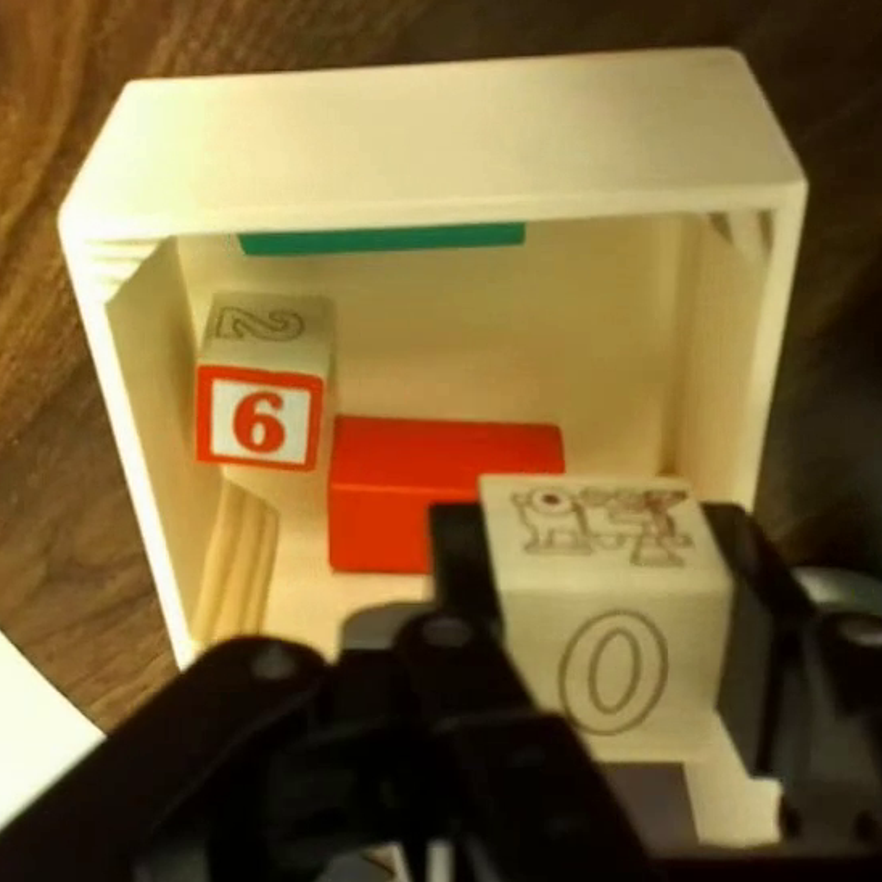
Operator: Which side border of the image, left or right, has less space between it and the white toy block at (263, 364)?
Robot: left
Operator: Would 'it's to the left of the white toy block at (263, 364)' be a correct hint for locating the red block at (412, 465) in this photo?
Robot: no
